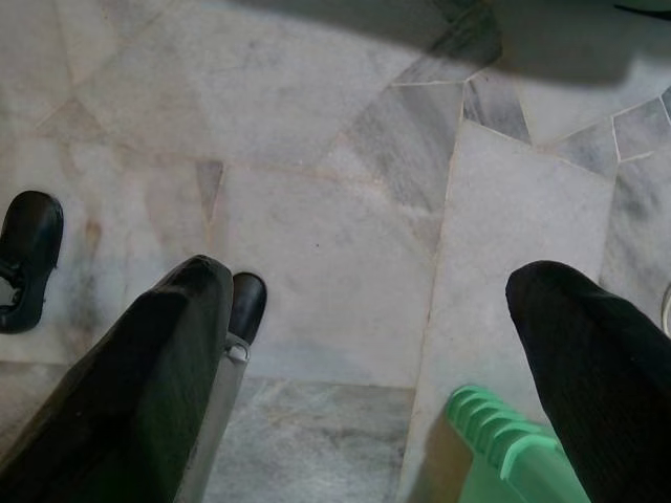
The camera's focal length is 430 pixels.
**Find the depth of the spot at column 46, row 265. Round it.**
about 58 centimetres

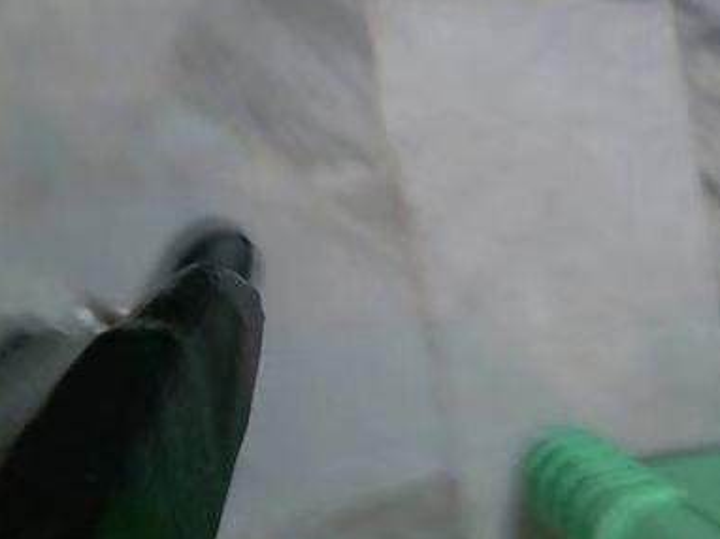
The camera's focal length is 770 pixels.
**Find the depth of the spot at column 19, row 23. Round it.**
about 63 centimetres

